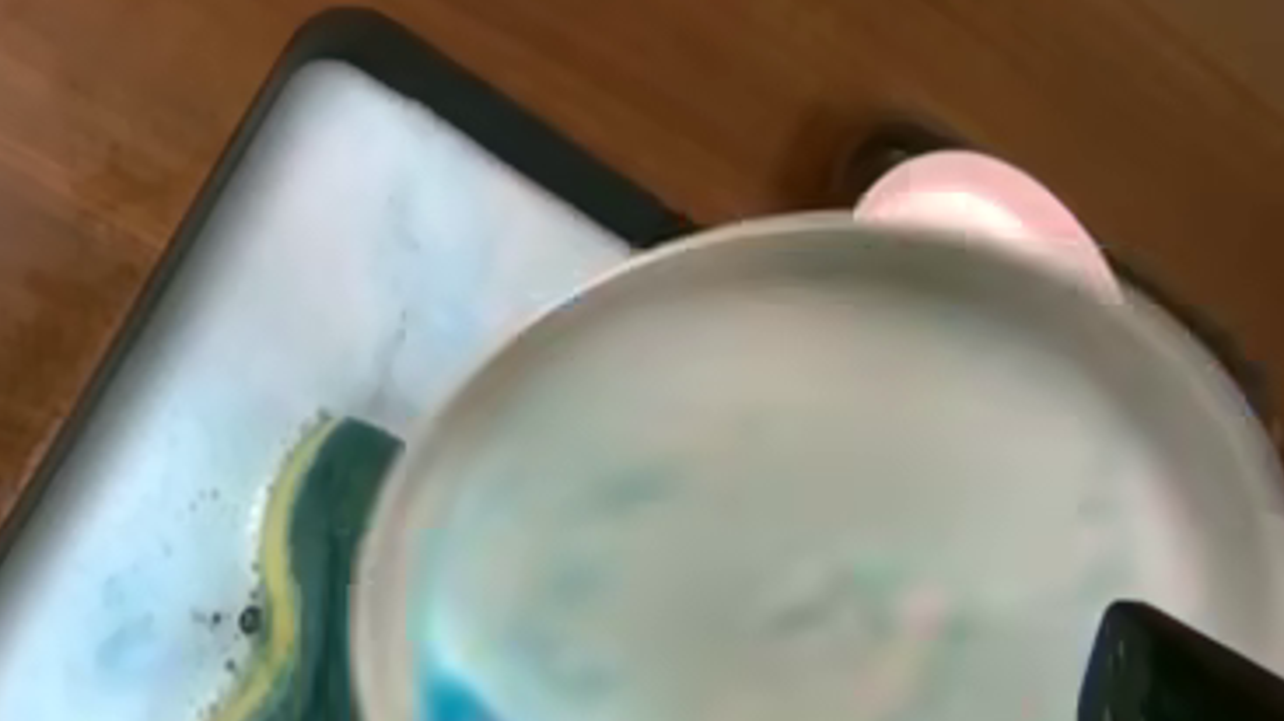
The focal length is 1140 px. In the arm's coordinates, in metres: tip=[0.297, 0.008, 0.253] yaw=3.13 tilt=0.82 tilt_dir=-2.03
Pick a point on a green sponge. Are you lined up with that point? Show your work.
Green sponge: at (281, 680)
Where the gripper would land, going straight down: (121, 595)
Offset right in the image ≈ 0.048 m
Offset up in the image ≈ -0.024 m
Image right, in the arm's axes = (cos(yaw), sin(yaw)) = (cos(3.13), sin(3.13)) = (-1.000, 0.012)
Image up, in the arm's axes = (-sin(yaw), cos(yaw)) = (-0.012, -1.000)
Move = offset right × image right + offset up × image up = 0.048 × (-1.000, 0.012) + (-0.024) × (-0.012, -1.000) = (-0.048, 0.025) m
Target = tip + move = (0.297, 0.008) + (-0.048, 0.025) = (0.249, 0.033) m
Length of the move = √((-0.048)² + 0.025²) = 0.054 m
Lined up (within 0.02 m)? 0.054 ≥ 0.02, so no
